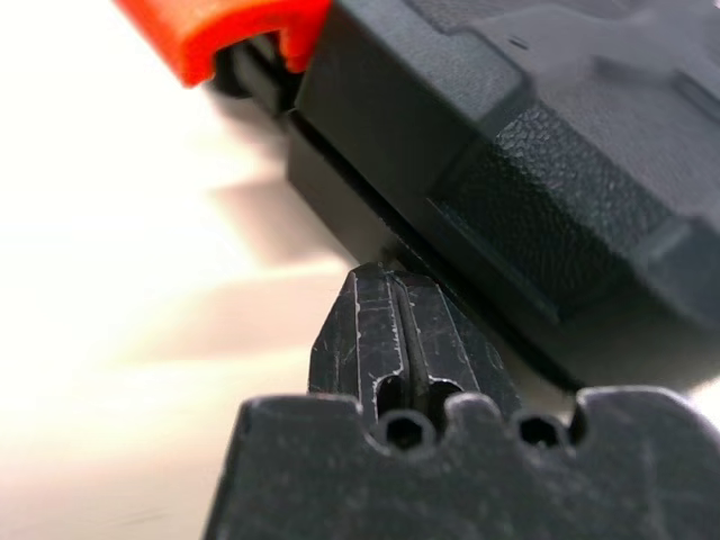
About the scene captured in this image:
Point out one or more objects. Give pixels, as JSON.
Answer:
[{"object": "orange latch", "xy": [213, 34]}]

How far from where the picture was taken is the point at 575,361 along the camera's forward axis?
3.11 inches

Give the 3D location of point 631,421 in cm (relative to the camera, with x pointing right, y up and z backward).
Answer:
(3.3, -1.8, -5.2)

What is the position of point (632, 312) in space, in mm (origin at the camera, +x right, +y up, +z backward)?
(46, -7, -72)

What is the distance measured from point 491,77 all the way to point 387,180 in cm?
2.8

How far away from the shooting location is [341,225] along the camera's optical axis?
0.388ft

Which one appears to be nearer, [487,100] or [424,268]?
[487,100]

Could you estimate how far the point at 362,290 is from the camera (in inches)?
3.06

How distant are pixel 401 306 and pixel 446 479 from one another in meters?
0.032

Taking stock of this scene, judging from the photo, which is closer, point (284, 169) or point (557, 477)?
point (557, 477)

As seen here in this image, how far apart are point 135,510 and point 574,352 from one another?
87 millimetres

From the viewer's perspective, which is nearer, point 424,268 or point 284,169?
point 424,268

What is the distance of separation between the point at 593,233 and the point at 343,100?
51mm

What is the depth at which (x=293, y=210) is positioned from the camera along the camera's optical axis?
126mm

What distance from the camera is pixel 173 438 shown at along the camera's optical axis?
92 millimetres

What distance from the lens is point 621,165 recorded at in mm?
69

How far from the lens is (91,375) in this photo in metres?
0.094

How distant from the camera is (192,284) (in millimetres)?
109
